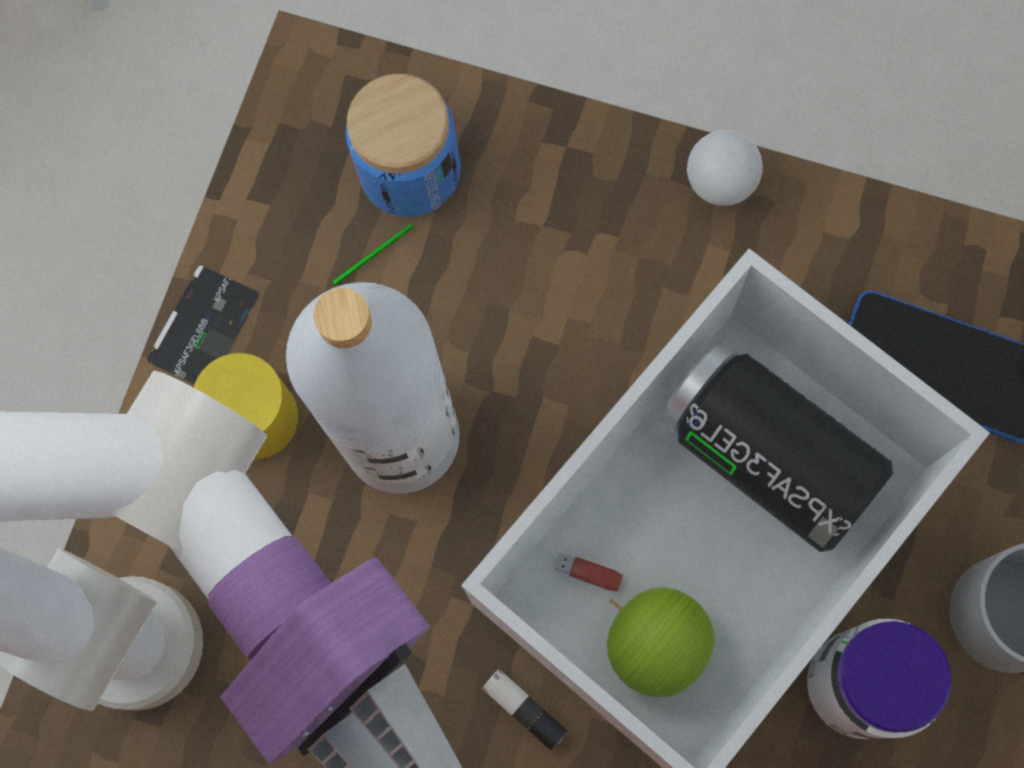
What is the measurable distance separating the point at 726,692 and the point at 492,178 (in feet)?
1.408

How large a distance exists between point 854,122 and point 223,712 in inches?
49.94

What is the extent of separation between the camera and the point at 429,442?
95.6 centimetres

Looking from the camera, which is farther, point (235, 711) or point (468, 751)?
point (468, 751)

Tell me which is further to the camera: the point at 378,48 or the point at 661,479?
the point at 378,48

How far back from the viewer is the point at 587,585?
1.043m

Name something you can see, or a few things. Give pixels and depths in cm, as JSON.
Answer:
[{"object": "USB stick", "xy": [589, 572], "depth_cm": 103.6}, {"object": "battery", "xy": [525, 709], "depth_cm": 100.8}]

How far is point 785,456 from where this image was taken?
945 mm

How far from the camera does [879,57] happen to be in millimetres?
1957

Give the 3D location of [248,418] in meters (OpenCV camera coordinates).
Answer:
(-0.186, 0.024, 1.015)

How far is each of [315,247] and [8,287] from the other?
0.949 metres

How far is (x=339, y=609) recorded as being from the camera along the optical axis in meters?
0.700

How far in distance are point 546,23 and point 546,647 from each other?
4.128 feet

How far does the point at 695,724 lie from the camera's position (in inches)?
40.02

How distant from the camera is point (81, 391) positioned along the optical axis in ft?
6.147

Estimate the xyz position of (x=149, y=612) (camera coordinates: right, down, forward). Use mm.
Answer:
(-229, 144, 905)

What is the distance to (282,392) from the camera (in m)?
1.023

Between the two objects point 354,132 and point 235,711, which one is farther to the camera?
point 354,132
